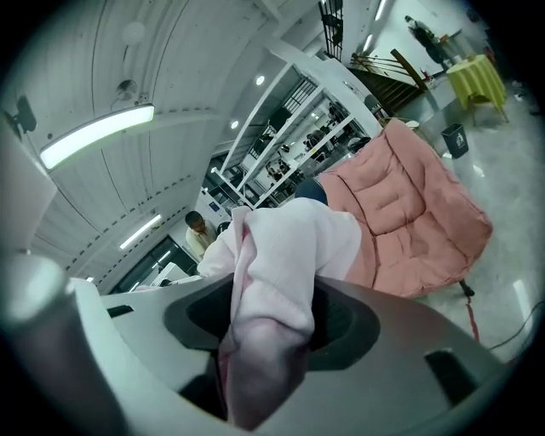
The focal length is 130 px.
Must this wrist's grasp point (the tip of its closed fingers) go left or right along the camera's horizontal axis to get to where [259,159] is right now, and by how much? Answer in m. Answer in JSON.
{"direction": "left", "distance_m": 0.145}

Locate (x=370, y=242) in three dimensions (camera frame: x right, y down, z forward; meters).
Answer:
(0.522, 0.150, 0.570)

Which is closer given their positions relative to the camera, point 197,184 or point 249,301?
point 249,301

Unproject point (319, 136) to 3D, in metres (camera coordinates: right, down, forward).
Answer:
(1.689, -2.663, 3.890)

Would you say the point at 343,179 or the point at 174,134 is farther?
the point at 174,134

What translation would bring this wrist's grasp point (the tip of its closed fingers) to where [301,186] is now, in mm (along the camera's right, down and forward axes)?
(381, -377, 1396)

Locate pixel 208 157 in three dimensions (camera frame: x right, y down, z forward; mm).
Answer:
(-1476, -1341, 2722)

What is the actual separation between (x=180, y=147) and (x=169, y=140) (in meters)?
0.339

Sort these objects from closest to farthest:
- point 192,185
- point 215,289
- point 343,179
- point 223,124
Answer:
point 215,289, point 343,179, point 223,124, point 192,185

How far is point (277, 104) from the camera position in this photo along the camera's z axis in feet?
4.856

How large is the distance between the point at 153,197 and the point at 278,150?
2828mm

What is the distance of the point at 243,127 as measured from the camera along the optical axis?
56.90 inches

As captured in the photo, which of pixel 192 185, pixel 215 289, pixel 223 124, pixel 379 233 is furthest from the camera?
pixel 192 185

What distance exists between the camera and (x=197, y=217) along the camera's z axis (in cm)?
133.3

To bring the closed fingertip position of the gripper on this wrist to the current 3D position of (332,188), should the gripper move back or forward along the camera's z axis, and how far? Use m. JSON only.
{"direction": "forward", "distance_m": 0.641}

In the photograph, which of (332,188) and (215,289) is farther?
(332,188)

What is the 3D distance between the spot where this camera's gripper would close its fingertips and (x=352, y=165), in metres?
0.840

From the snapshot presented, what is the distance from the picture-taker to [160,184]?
2210 mm

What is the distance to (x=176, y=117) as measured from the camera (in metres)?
1.277

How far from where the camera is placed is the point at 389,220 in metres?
0.560

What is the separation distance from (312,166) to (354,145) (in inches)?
41.72

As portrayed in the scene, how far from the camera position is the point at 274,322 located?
0.061 m

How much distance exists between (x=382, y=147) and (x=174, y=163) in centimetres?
310.2

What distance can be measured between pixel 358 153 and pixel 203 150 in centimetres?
301.9

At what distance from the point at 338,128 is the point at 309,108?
0.599 meters

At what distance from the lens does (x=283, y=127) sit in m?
1.274

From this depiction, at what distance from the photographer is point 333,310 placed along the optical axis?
56mm
